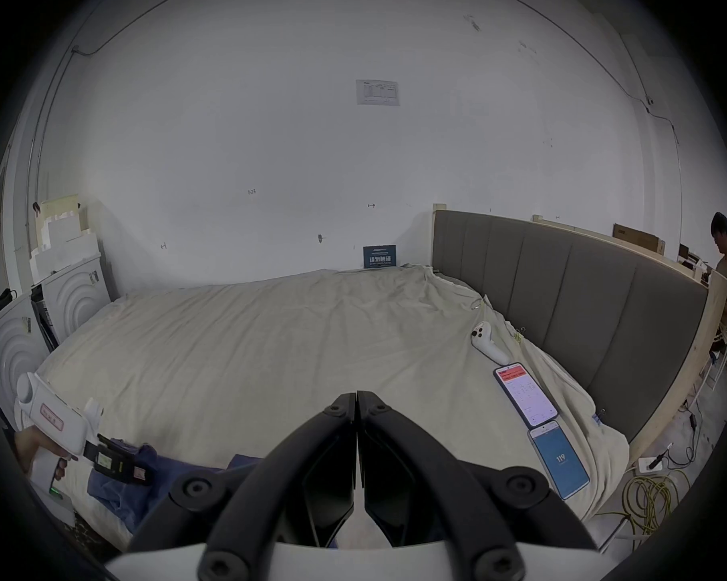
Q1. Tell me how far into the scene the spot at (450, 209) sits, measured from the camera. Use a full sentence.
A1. The spot at (450, 209) has a depth from the camera of 117.2 centimetres.

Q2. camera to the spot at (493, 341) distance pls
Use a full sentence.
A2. In camera coordinates, the spot at (493, 341) has a depth of 48.8 centimetres.

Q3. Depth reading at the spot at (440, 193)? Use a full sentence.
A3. The distance from the camera to the spot at (440, 193) comes out to 113.5 centimetres.

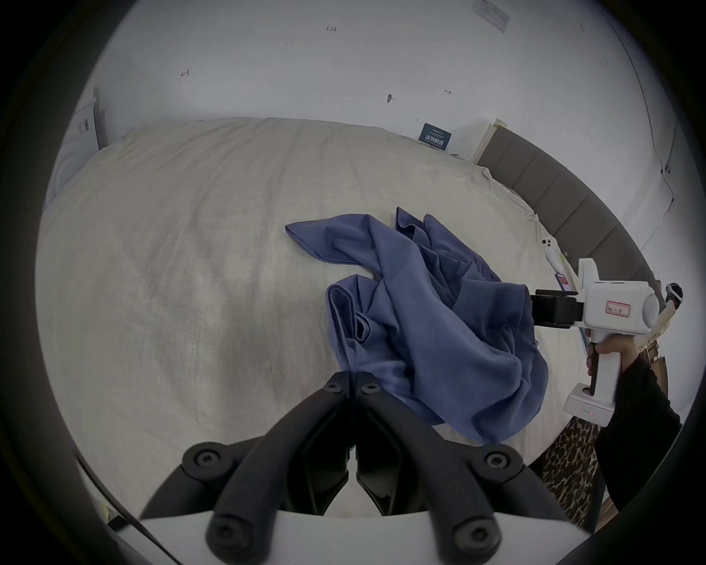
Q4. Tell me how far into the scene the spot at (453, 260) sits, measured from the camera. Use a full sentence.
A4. The spot at (453, 260) has a depth from the camera of 25.3 centimetres.

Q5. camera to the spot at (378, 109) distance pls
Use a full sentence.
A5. In camera coordinates, the spot at (378, 109) has a depth of 75.0 centimetres.

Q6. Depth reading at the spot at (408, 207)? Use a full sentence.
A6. The distance from the camera to the spot at (408, 207) comes out to 37.2 centimetres.

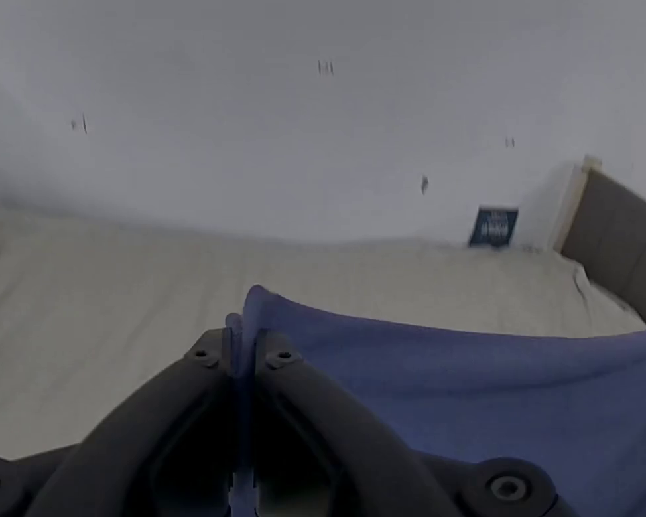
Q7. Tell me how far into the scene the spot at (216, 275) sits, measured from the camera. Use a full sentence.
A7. The spot at (216, 275) has a depth from the camera of 83.6 centimetres.

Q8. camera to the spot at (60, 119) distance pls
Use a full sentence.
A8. In camera coordinates, the spot at (60, 119) has a depth of 77.5 centimetres.

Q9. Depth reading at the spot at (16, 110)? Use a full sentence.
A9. The distance from the camera to the spot at (16, 110) comes out to 73.0 centimetres.

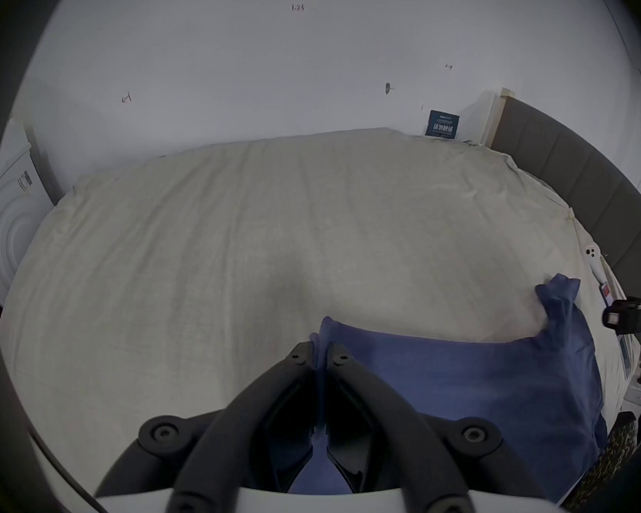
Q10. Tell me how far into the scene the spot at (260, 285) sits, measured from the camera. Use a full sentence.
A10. The spot at (260, 285) has a depth from the camera of 27.4 centimetres.

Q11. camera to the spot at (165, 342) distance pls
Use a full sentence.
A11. In camera coordinates, the spot at (165, 342) has a depth of 21.2 centimetres.

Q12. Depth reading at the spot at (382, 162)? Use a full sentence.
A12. The distance from the camera to the spot at (382, 162) comes out to 52.5 centimetres.

